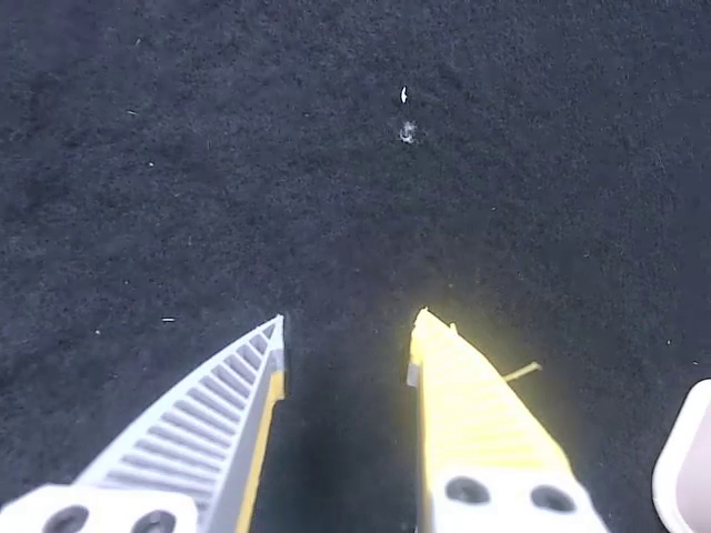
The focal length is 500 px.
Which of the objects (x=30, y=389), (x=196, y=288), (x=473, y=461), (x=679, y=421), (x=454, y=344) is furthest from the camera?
(x=679, y=421)

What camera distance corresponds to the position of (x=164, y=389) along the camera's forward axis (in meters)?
0.150

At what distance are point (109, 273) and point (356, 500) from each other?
0.342 ft

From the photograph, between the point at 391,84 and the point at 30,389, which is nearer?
the point at 30,389

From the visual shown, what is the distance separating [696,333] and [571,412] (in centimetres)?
8.2

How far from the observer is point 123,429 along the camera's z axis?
145 mm

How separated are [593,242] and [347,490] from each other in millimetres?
148

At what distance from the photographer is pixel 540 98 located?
9.14 inches

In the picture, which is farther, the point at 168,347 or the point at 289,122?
the point at 289,122

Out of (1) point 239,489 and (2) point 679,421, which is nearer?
(1) point 239,489

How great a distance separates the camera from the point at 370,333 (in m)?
0.177

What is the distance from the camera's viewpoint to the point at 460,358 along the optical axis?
0.113m

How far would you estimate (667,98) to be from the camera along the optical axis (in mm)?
265

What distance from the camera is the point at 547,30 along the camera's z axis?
24.5 cm

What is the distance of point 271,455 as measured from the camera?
0.157 metres

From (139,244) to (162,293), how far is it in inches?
0.67

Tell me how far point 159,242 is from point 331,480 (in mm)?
93

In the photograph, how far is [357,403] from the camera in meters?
0.169

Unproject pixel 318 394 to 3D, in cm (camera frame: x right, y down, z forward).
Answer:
(-0.8, 4.4, 16.5)

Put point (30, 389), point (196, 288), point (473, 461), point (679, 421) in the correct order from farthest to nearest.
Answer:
point (679, 421) > point (196, 288) > point (30, 389) > point (473, 461)

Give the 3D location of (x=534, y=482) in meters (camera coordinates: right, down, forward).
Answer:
(0.030, 0.035, 0.079)

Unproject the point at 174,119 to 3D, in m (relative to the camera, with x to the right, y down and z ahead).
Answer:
(-0.056, -0.047, 0.170)
